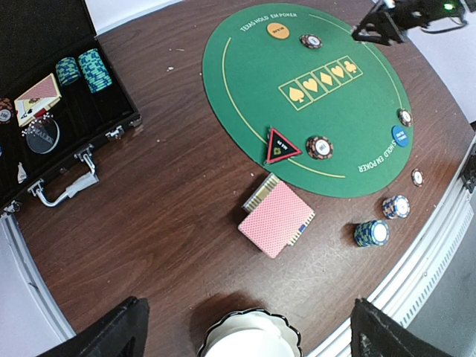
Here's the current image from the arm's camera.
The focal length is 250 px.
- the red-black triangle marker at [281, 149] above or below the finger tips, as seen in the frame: above
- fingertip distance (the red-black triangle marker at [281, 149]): 316 millimetres
